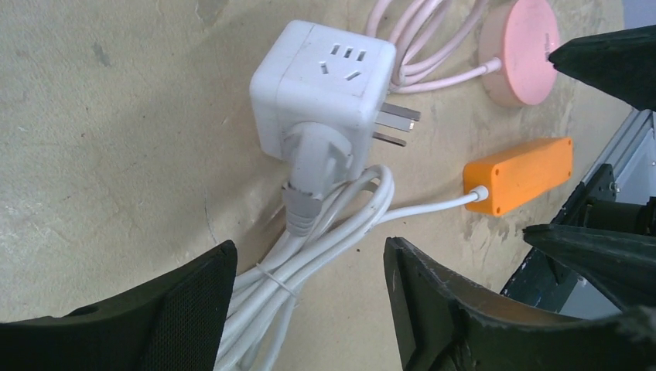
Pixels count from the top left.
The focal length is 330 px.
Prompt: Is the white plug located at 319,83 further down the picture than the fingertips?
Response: No.

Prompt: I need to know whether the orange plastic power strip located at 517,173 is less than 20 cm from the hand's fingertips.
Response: No.

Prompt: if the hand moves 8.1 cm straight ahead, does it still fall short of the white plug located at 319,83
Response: No.

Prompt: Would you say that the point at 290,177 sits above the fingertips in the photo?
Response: Yes.

